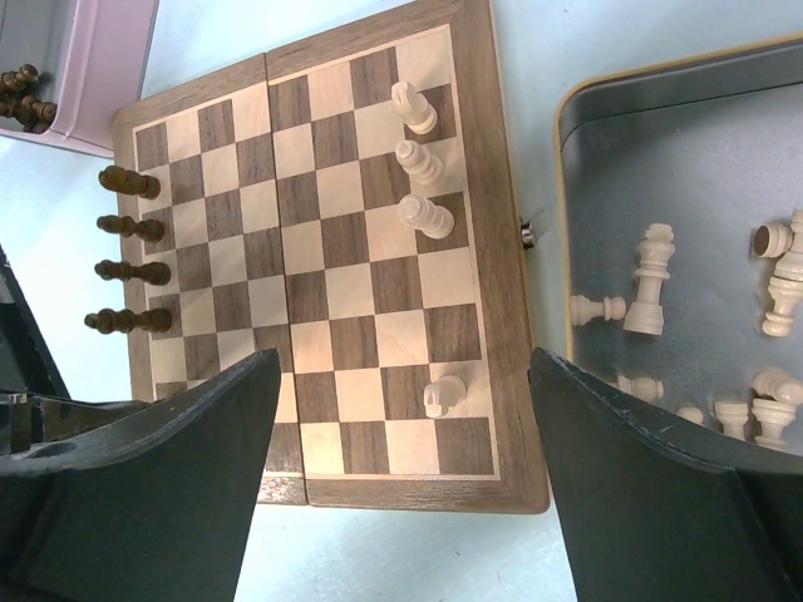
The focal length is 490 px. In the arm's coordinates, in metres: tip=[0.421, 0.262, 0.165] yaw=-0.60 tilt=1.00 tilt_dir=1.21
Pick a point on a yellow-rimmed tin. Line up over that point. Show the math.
Yellow-rimmed tin: at (561, 188)
Where the gripper would land: (481, 349)
Offset right in the image ≈ 0.045 m
Offset up in the image ≈ 0.071 m
Image right, in the arm's axes = (cos(yaw), sin(yaw)) = (cos(-0.60), sin(-0.60)) = (0.825, -0.565)
Image up, in the arm's axes = (-sin(yaw), cos(yaw)) = (0.565, 0.825)
Move = offset right × image right + offset up × image up = 0.045 × (0.825, -0.565) + 0.071 × (0.565, 0.825) = (0.077, 0.033) m
Target = tip + move = (0.421, 0.262) + (0.077, 0.033) = (0.498, 0.295) m
Length of the move = √(0.077² + 0.033²) = 0.084 m
Already lined up (within 0.02 m)? 0.084 ≥ 0.02, so no
